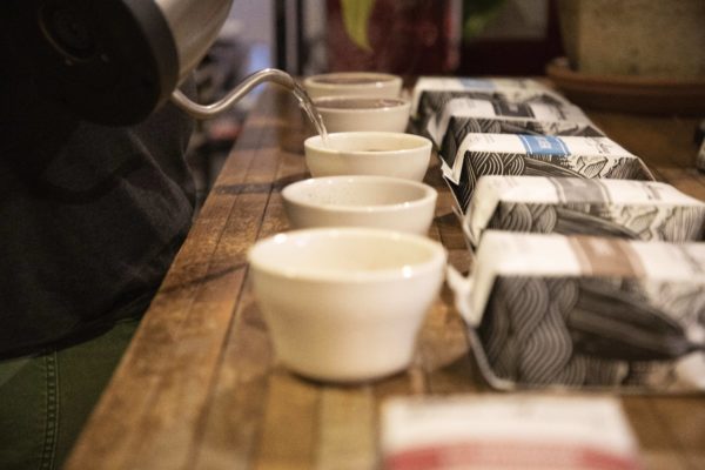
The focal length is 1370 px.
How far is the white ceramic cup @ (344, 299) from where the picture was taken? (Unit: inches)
about 29 in
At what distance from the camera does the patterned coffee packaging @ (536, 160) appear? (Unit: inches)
about 38 in
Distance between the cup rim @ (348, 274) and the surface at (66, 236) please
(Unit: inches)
about 14 in
